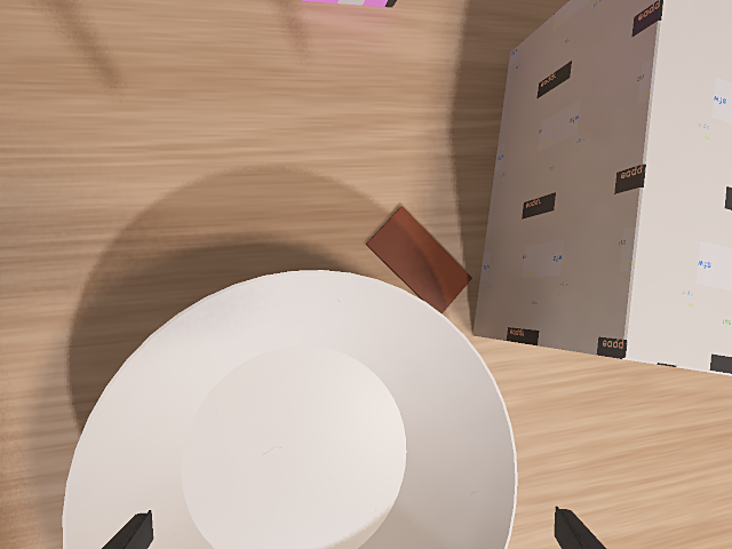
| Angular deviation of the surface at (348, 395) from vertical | 90° |
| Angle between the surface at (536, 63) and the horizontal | 90° |
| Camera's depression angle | 75° |
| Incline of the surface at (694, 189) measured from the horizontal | 0° |
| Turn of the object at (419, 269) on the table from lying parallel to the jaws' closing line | 44° |
